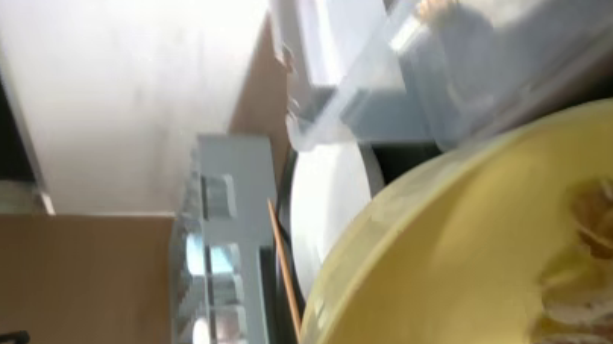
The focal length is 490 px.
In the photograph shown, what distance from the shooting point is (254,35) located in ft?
2.48

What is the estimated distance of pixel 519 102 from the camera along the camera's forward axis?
10.02 inches

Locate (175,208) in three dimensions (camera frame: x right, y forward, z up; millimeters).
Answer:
(-315, 1170, -88)

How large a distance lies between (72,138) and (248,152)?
0.41 meters

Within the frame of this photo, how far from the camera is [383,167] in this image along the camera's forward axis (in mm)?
388

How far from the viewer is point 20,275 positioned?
1.00 meters

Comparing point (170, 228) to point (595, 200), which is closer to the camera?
point (595, 200)

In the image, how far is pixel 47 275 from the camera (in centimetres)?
101.9

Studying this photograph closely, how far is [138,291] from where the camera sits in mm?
1071

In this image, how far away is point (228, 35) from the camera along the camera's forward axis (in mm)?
747

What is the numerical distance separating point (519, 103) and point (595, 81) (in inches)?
1.49

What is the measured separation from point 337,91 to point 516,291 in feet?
0.61

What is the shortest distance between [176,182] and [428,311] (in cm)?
101.3

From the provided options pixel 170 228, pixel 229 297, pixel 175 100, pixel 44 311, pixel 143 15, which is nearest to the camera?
pixel 229 297

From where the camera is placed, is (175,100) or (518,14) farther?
(175,100)

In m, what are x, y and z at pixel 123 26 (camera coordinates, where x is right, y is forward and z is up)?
(-0.259, 0.701, 0.206)

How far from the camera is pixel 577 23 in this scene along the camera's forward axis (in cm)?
21.5

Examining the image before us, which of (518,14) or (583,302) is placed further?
(518,14)

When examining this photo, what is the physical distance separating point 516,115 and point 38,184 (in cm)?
100.2

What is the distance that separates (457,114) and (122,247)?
3.201ft

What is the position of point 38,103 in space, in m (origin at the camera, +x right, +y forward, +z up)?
(-0.443, 0.808, 0.113)

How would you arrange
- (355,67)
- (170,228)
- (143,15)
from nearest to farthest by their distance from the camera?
1. (355,67)
2. (143,15)
3. (170,228)

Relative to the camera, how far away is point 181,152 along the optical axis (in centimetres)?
99.2
